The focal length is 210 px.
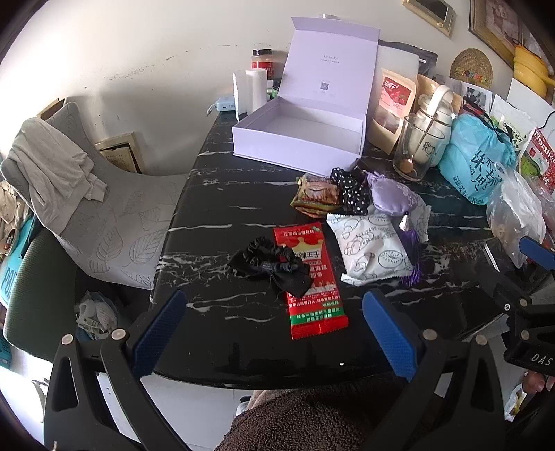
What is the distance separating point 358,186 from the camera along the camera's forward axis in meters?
0.246

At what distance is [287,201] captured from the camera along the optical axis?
31.3 cm

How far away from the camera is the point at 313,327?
0.633 feet

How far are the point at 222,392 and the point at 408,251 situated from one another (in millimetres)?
898

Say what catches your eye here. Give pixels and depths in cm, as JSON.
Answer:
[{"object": "black marble table", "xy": [222, 215], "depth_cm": 29.4}, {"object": "black scrunchie", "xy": [269, 265], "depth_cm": 22.4}, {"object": "brown snack packet", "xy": [314, 196], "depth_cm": 25.6}, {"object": "polka-dot scrunchie", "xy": [350, 190], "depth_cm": 25.0}, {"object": "red snack packet", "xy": [312, 281], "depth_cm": 20.9}]

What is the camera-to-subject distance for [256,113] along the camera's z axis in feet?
1.342

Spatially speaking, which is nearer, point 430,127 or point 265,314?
point 265,314

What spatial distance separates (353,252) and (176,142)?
2.786ft

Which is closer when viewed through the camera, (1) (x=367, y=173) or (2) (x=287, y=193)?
(1) (x=367, y=173)

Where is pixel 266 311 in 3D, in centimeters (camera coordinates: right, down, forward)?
(-0.9, 9.1, 21.0)

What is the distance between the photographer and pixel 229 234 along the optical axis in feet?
0.895

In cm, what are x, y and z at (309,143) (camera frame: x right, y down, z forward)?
(5.4, -12.6, 31.5)

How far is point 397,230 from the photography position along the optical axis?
0.223 metres

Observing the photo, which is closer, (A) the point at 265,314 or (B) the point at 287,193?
(A) the point at 265,314

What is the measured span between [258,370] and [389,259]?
177mm

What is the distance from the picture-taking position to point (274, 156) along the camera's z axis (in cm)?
36.0

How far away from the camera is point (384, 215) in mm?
226

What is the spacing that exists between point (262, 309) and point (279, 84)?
0.576m
